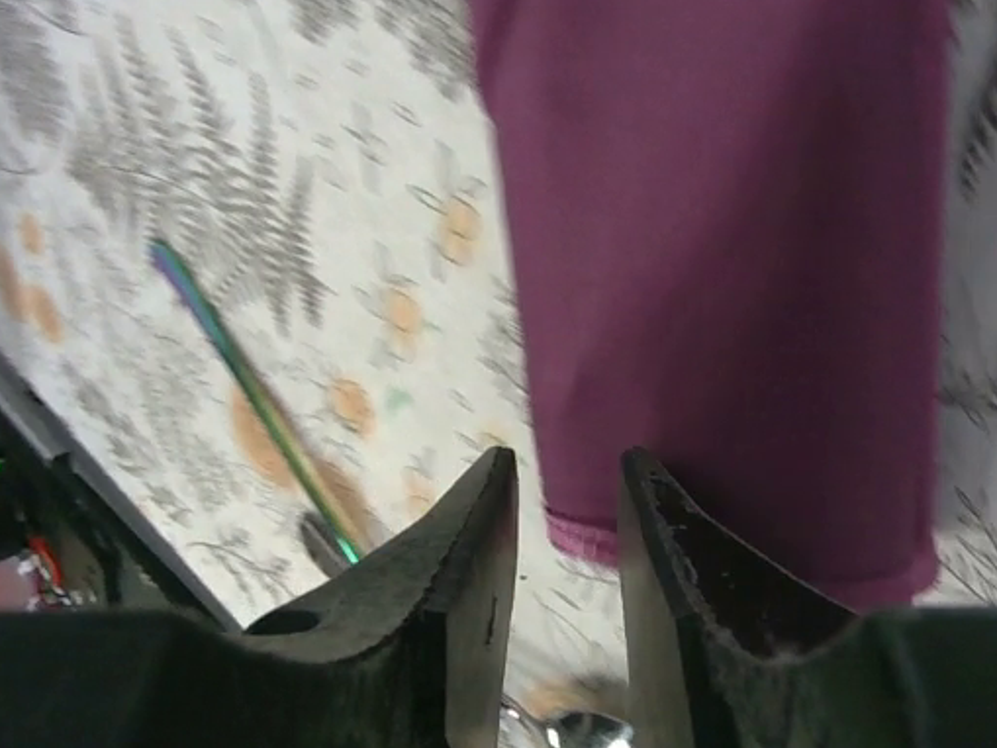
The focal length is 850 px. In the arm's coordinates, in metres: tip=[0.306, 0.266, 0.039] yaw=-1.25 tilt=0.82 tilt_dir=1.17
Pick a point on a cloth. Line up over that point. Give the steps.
Cloth: pixel (715, 22)
Going straight down, the gripper lands at: (627, 428)
Gap right in the image: about 0.013 m
Gap up in the image: about 0.073 m
Image right, in the arm's axes = (cos(yaw), sin(yaw)) = (cos(-1.25), sin(-1.25)) = (0.315, -0.949)
Image up, in the arm's axes = (-sin(yaw), cos(yaw)) = (0.949, 0.315)
Move = gap right * image right + gap up * image up = 0.013 * (0.315, -0.949) + 0.073 * (0.949, 0.315) = (0.073, 0.011) m
New position = tip + move = (0.306, 0.266) + (0.073, 0.011) = (0.379, 0.277) m
Length of the move = sqrt(0.073^2 + 0.011^2) = 0.074 m
Already lined up (within 0.02 m)? 0.074 >= 0.02, so no
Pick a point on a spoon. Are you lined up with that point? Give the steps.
Spoon: pixel (582, 741)
Going straight down, the gripper lands at: (627, 428)
Gap right in the image: about -0.019 m
Gap up in the image: about -0.099 m
Image right, in the arm's axes = (cos(yaw), sin(yaw)) = (cos(-1.25), sin(-1.25)) = (0.315, -0.949)
Image up, in the arm's axes = (-sin(yaw), cos(yaw)) = (0.949, 0.315)
Move = gap right * image right + gap up * image up = -0.019 * (0.315, -0.949) + (-0.099) * (0.949, 0.315) = (-0.100, -0.013) m
New position = tip + move = (0.306, 0.266) + (-0.100, -0.013) = (0.206, 0.253) m
Length of the move = sqrt((-0.100)^2 + (-0.013)^2) = 0.101 m
Lined up (within 0.02 m)? 0.101 >= 0.02, so no
